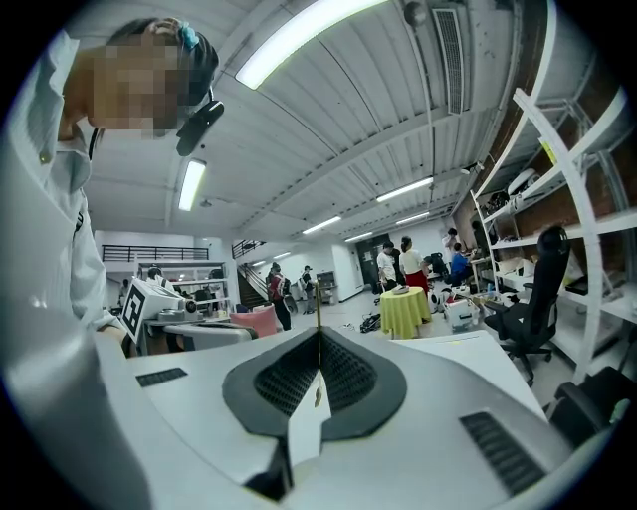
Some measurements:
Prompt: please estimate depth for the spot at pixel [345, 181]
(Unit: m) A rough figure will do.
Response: 2.91 m

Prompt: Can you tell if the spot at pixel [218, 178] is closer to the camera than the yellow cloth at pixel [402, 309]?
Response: no

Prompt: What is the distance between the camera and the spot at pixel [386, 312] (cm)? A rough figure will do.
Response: 183 cm

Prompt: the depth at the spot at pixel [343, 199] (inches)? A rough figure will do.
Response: 145 in

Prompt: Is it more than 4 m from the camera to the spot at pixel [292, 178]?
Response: no

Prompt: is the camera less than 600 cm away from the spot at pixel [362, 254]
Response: yes

